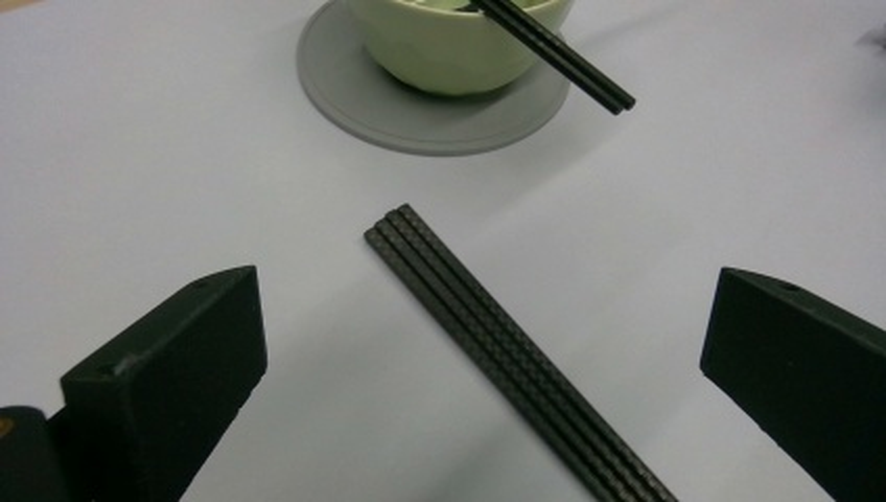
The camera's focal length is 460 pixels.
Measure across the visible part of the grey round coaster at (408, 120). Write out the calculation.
Physical span ≈ 14.2 cm
Edges: (297, 54), (537, 128)
Span in pixels = sqrt((537 - 297)^2 + (128 - 54)^2) = 251 px
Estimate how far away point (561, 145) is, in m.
0.239
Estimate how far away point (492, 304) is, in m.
0.185
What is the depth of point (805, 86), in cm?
28.0
